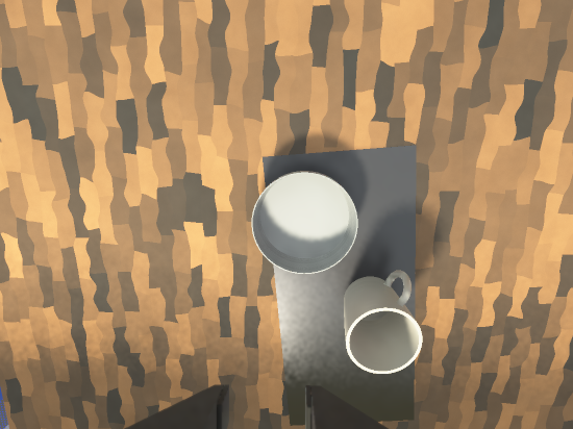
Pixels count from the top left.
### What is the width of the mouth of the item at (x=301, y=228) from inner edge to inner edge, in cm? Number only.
14.1

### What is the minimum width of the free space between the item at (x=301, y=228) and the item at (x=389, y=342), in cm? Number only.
5.3

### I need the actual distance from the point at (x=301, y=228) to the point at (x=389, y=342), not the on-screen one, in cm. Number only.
20.5

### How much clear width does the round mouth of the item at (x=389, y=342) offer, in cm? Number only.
8.8

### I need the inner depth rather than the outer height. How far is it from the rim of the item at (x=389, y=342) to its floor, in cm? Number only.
10.5

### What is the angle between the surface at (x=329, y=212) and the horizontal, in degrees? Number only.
0

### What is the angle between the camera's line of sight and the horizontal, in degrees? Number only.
74

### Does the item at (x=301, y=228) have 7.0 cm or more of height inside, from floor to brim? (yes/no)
No.

